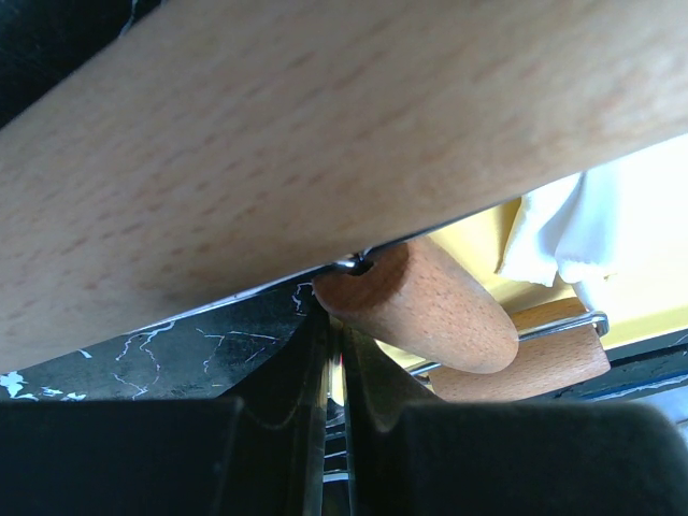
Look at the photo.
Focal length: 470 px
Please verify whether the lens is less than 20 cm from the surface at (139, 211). yes
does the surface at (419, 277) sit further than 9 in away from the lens no
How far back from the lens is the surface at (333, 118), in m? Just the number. 0.054
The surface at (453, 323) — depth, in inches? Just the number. 4.3
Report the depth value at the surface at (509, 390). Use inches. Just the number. 6.7
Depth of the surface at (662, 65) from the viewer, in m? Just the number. 0.047
